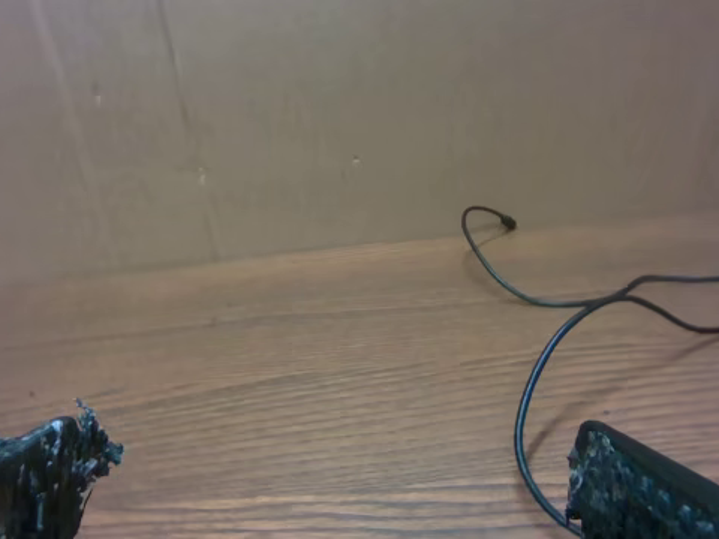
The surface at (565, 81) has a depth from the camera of 22 in.
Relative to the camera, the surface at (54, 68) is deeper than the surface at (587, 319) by 4 in.
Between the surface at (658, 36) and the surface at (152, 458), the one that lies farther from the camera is the surface at (658, 36).
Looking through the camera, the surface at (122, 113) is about 22 in away.
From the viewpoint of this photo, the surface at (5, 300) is 23 in away.
